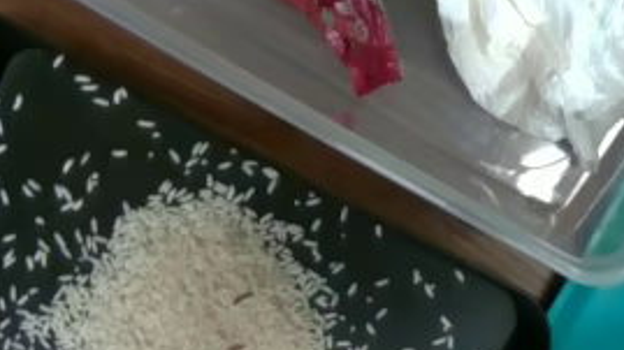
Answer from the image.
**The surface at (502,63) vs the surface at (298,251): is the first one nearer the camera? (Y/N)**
Y

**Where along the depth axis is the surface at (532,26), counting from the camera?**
Approximately 11.6 inches

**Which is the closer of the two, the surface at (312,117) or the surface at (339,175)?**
The surface at (312,117)

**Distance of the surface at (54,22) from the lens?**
Approximately 14.3 inches

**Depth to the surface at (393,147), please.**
Approximately 13.2 inches

